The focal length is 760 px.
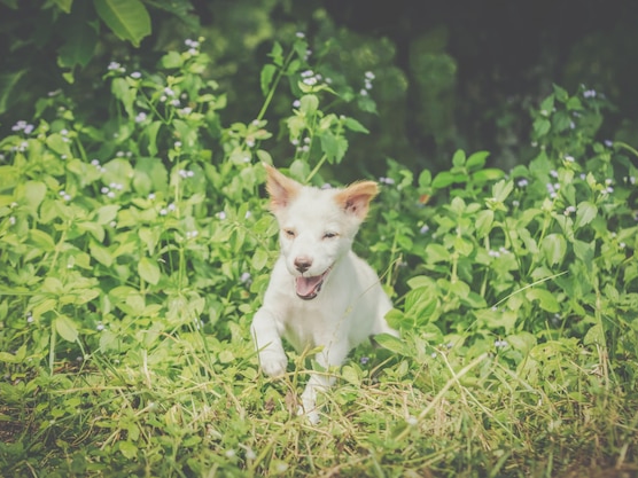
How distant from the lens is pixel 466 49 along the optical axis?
6.77m

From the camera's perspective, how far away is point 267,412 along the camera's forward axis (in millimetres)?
3535

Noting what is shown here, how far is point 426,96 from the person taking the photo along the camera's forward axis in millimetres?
10425

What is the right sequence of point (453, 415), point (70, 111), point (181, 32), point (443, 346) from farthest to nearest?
point (181, 32), point (70, 111), point (443, 346), point (453, 415)

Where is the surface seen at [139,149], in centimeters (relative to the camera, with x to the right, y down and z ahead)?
(-121, -60, 514)

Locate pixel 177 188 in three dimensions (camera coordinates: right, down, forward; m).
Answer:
(-0.88, -0.31, 4.75)

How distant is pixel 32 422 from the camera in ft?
11.4

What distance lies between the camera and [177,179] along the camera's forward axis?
4.77m

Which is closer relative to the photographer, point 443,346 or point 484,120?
point 443,346

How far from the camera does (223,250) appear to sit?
4.60 metres

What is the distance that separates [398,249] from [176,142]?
5.30ft

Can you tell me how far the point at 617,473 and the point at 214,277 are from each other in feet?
8.31

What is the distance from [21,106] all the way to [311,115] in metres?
2.38

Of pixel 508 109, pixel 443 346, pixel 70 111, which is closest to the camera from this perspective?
pixel 443 346

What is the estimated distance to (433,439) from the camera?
312cm

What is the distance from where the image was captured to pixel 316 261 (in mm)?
3596

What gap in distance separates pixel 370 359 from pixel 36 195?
2.16 meters

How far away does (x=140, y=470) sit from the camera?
10.2ft

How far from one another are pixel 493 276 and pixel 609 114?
2.76 metres

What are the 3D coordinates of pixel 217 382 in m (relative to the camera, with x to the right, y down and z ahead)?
(-0.47, 0.67, 3.56)

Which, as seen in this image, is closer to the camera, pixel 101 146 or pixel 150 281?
pixel 150 281

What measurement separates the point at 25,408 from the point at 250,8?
11200mm

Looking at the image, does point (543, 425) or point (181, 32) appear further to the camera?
point (181, 32)
